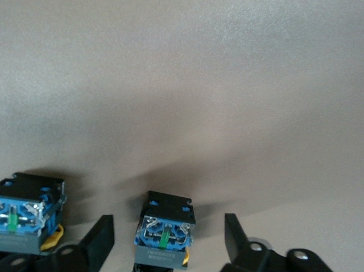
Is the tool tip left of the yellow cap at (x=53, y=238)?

No

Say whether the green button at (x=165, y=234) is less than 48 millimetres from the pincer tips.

Yes

